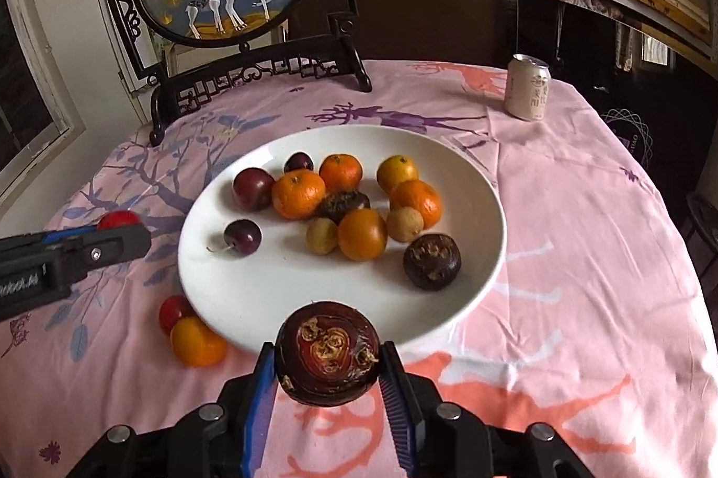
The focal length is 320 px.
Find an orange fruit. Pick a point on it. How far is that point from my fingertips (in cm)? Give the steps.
Where the fingertips would meet: at (333, 359), depth ~ 12.9 cm
Orange fruit: at (298, 191), depth ~ 25.0 cm
Ahead = object depth - fingertip depth = 25.0 - 12.9 = 12.1 cm
Right of the fingertips ~ -2.7 cm
Down from the fingertips ~ -9.9 cm
Distance = sqrt(ahead**2 + right**2 + down**2) = sqrt(12.1**2 + (-2.7)**2 + (-9.9)**2) = 15.9 cm
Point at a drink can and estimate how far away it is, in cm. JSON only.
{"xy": [528, 76], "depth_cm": 31.1}
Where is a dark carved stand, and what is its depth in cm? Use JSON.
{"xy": [330, 55], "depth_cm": 47.5}
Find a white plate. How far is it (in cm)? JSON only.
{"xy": [243, 298], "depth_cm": 23.0}
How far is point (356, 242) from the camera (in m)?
0.218
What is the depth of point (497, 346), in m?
0.185
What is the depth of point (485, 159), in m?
0.298
